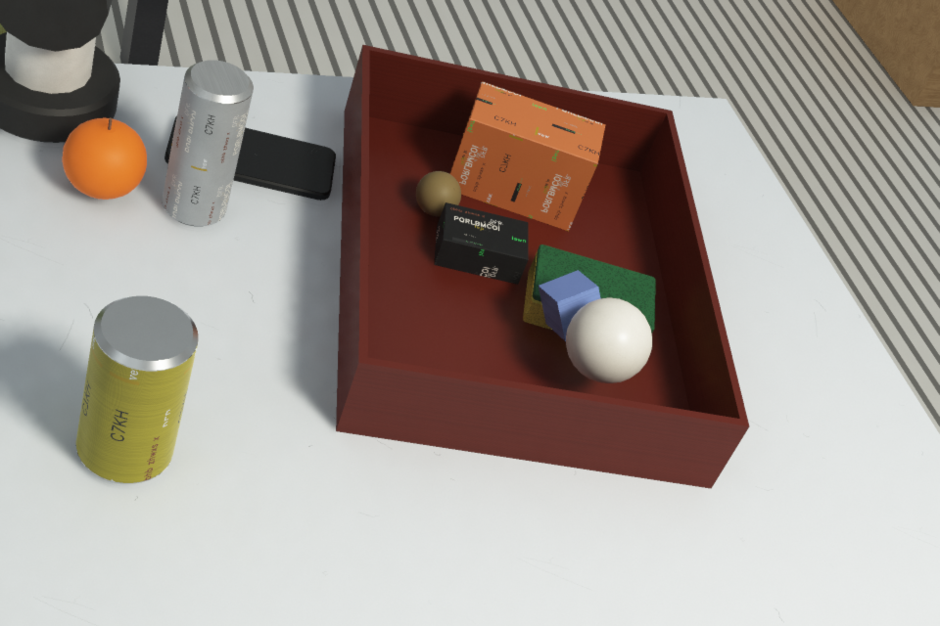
would the ball near x=609, y=340 be more than 30 millimetres across
Yes or no?
yes
Measure the cube near x=566, y=299 to the can near x=207, y=142, straight line. Use millimetres. Roughly is fine. Don't use digits.
three hundred five millimetres
the can near x=207, y=142 how wide
Use millimetres. Roughly is fine. Don't use digits.
fifty-two millimetres
Check whether the box near x=527, y=156 measures more than 50 millimetres from side to side. Yes or no?
yes
